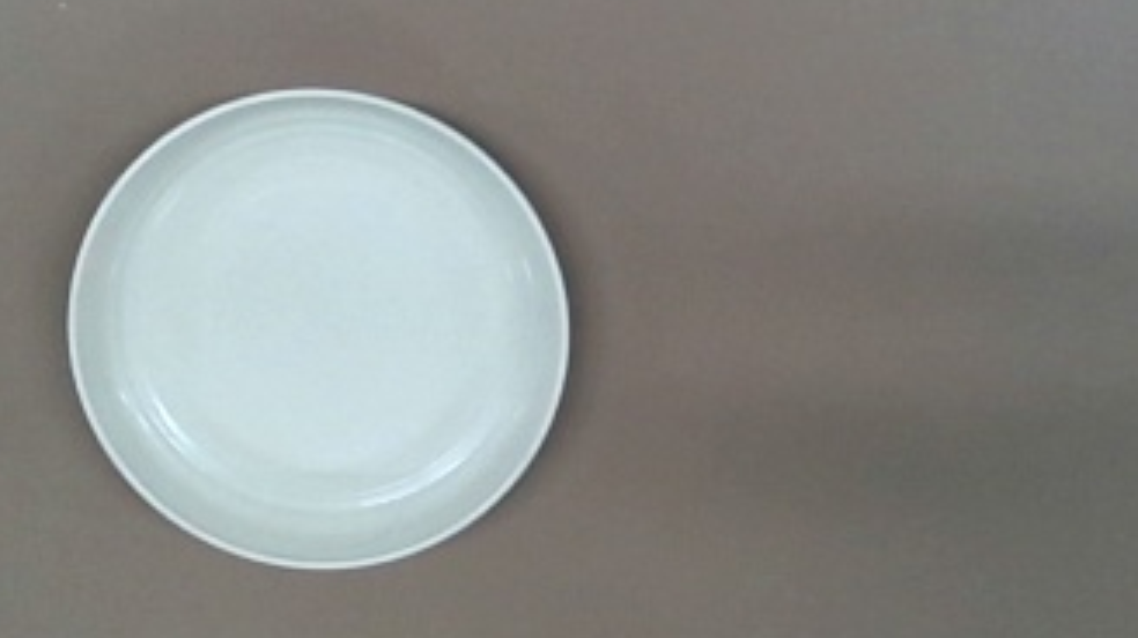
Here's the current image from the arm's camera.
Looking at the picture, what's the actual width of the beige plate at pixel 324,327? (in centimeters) Around 20.1 centimetres across.
